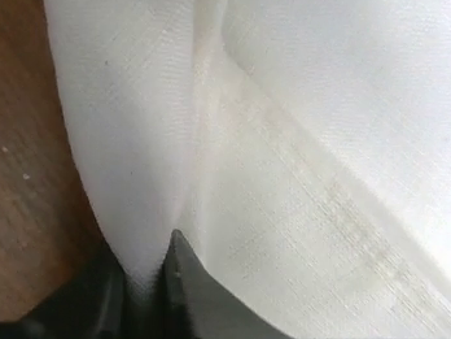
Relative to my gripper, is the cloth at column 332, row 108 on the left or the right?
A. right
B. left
A
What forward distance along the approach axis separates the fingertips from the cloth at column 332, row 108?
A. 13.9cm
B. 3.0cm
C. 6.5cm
B
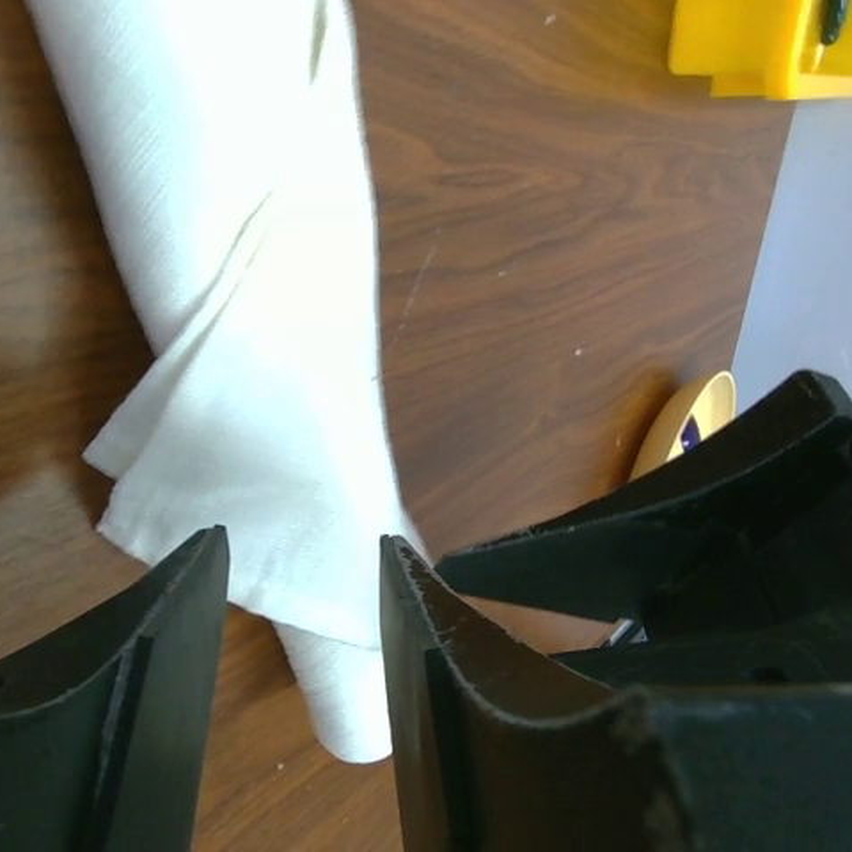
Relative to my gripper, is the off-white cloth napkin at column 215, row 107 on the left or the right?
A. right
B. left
B
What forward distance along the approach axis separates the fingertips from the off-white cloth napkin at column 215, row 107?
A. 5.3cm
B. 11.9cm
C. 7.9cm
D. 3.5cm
A
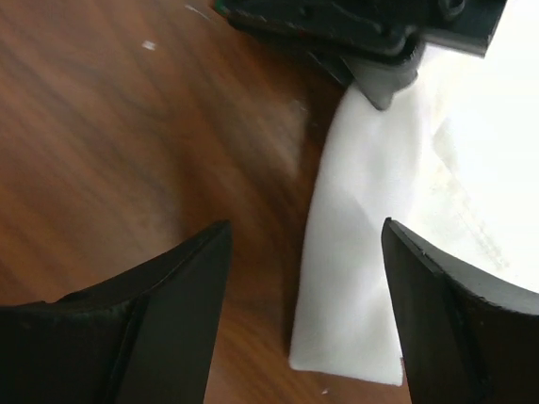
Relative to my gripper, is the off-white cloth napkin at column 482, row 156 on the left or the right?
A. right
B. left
A
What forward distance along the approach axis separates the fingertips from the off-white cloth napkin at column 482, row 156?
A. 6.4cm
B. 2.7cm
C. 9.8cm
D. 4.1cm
A
